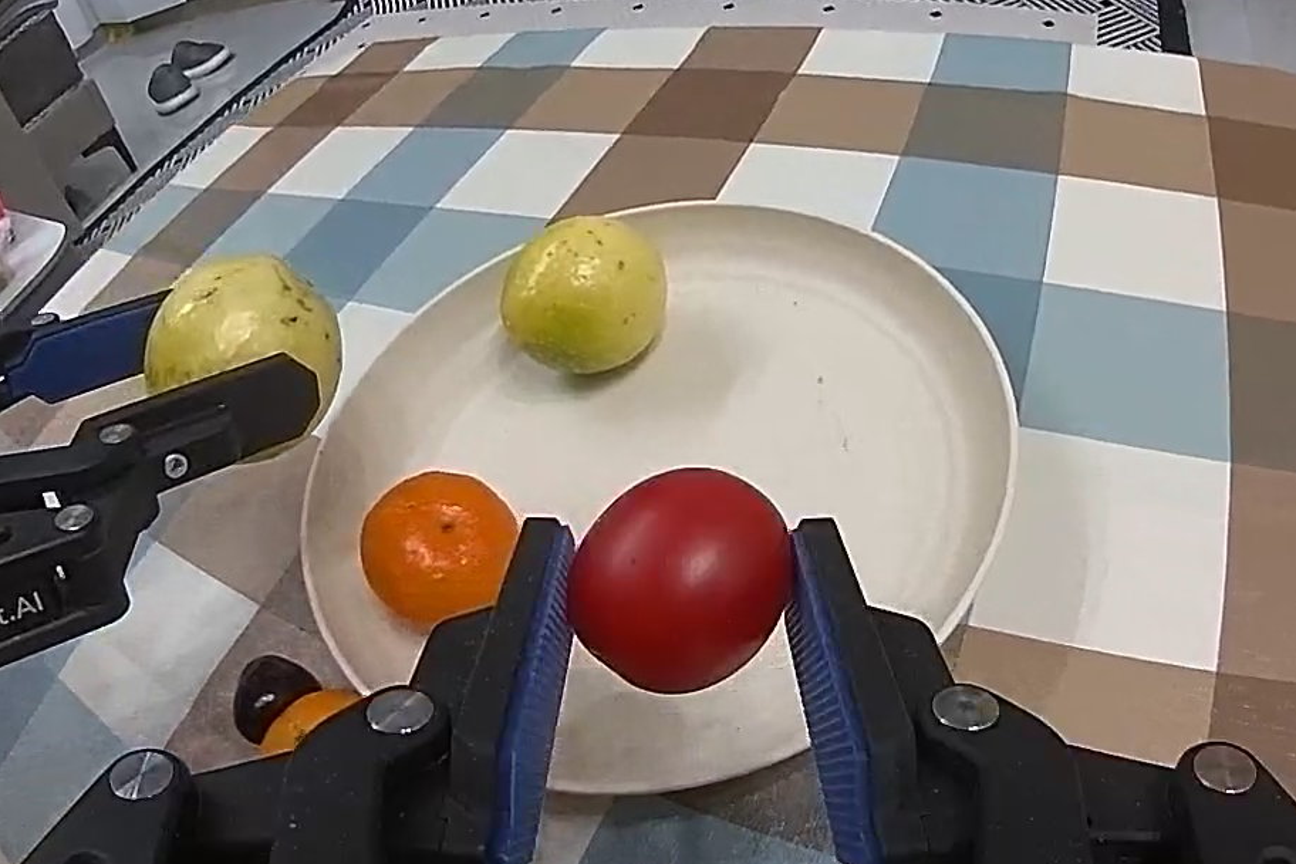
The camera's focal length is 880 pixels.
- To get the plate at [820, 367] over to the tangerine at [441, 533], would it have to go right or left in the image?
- Left
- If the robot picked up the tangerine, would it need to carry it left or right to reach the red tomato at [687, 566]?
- Right
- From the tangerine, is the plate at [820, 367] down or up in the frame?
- Up
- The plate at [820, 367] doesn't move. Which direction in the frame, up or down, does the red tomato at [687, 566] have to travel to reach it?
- Up
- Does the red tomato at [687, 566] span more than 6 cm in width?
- Nope
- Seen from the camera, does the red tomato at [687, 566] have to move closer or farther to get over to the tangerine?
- Farther
